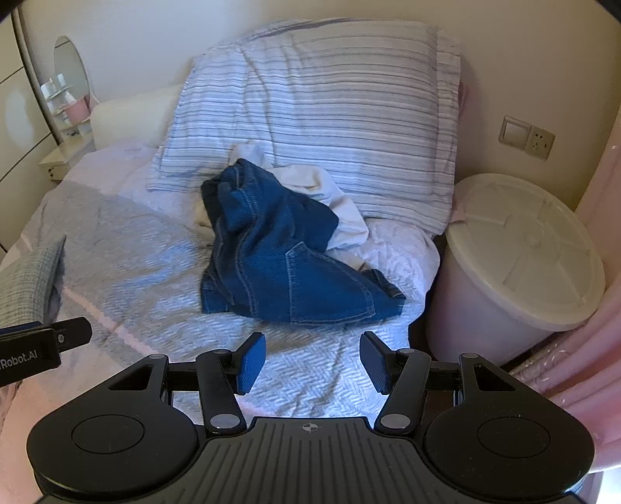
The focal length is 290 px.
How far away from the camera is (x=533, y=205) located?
610mm

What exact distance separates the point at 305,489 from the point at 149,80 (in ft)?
4.292

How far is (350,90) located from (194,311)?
533 millimetres

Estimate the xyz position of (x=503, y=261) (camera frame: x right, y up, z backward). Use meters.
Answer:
(0.402, 0.018, -0.511)

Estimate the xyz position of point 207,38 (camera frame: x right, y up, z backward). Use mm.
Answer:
(-347, 760, -661)

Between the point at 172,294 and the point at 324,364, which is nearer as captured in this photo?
the point at 324,364

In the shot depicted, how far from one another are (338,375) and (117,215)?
695 mm

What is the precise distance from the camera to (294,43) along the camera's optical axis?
52.4 cm

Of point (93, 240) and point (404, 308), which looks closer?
point (404, 308)

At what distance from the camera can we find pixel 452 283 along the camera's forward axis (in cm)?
59.7

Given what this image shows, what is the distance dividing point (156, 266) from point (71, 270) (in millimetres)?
340

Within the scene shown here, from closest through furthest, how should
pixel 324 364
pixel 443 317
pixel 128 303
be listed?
1. pixel 324 364
2. pixel 128 303
3. pixel 443 317

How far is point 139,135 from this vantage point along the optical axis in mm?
844

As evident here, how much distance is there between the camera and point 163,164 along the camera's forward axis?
25.11 inches

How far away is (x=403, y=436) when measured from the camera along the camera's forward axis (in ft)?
0.169

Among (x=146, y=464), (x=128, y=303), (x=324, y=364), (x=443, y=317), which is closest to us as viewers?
(x=146, y=464)

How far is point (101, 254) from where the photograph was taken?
1.970ft

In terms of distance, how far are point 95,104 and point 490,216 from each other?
180.9cm

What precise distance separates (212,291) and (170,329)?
111mm

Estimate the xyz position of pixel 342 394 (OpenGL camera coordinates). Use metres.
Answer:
(0.040, -0.171, -0.367)

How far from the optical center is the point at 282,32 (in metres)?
0.546

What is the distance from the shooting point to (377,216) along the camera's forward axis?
569 millimetres

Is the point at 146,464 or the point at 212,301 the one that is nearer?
the point at 146,464
